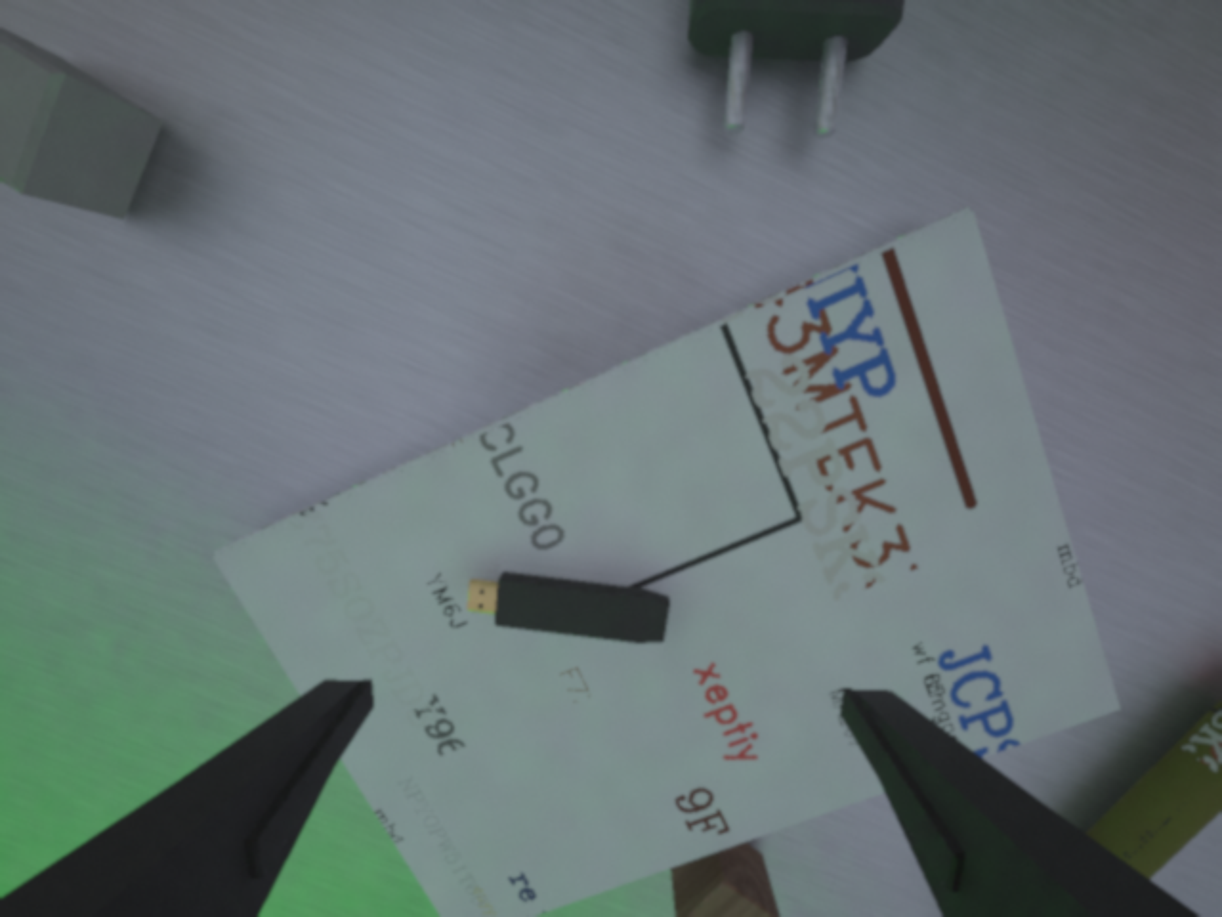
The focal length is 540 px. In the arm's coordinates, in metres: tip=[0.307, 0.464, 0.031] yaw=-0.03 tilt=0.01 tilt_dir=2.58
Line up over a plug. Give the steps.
Plug: pixel (571, 608)
Going straight down, the gripper lands at: (610, 606)
Gap right in the picture ≈ -0.009 m
Gap up in the picture ≈ 0.000 m
Picture right, in the arm's axes = (cos(yaw), sin(yaw)) = (cos(-0.03), sin(-0.03)) = (1.000, -0.030)
Picture up, in the arm's axes = (-sin(yaw), cos(yaw)) = (0.030, 1.000)
Move = gap right * picture right + gap up * picture up = -0.009 * (1.000, -0.030) + 0.000 * (0.030, 1.000) = (-0.009, 0.000) m
Target = tip + move = (0.307, 0.464) + (-0.009, 0.000) = (0.298, 0.464) m
Distance to move = sqrt((-0.009)^2 + 0.000^2) = 0.009 m
Lined up before moving (within 0.02 m)? 0.009 < 0.02, so yes
